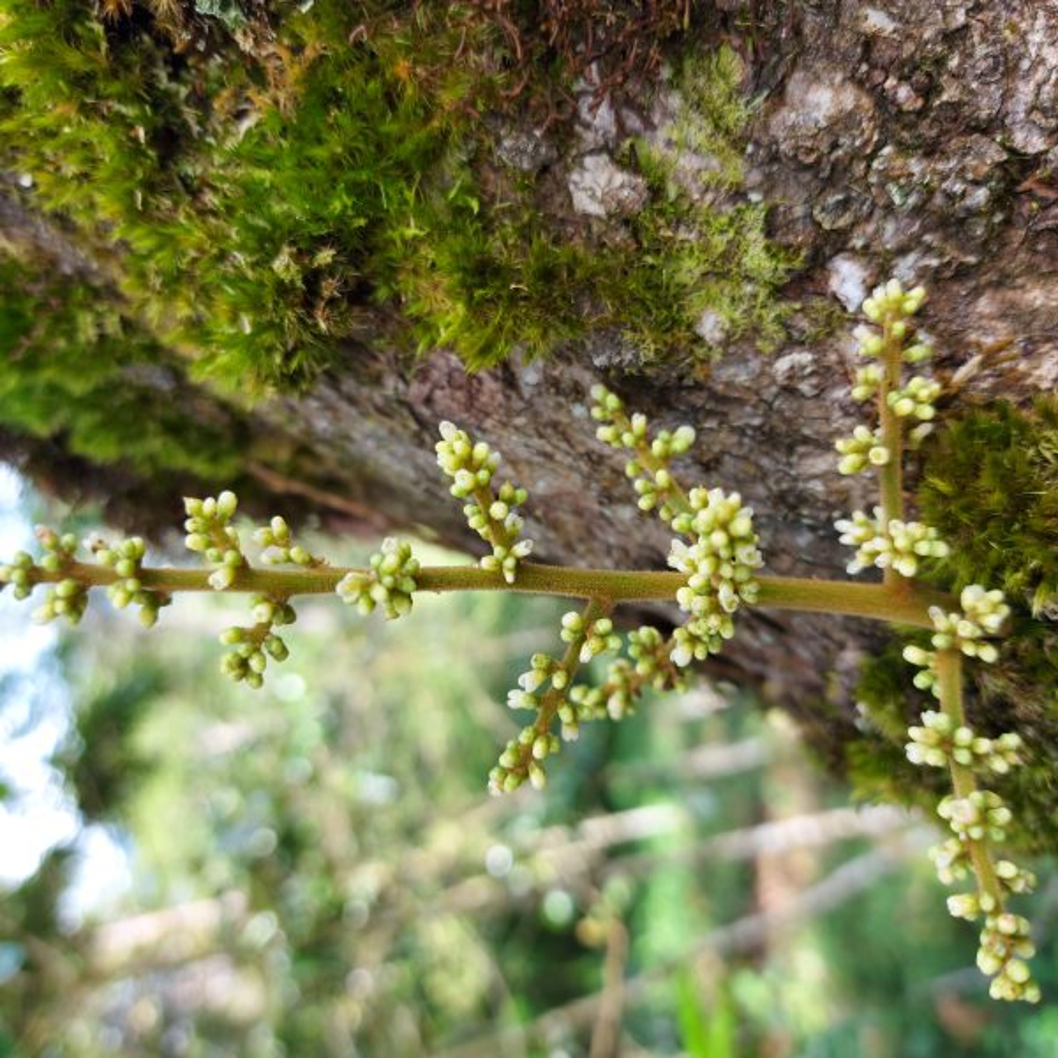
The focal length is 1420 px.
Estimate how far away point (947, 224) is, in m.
0.182
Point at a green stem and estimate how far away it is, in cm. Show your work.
Position in the image: (556, 584)
Opposite edges: (41, 570), (951, 598)
Span in pixels = √((951 - 41)² + (598 - 570)²) = 910 px
Physical span ≈ 12.0 cm
Depth = focal length × physical span / span in pixels = 1420 × 12.0 / 910 = 18.7 cm
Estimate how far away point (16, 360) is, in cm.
23.0
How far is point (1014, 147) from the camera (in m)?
0.176
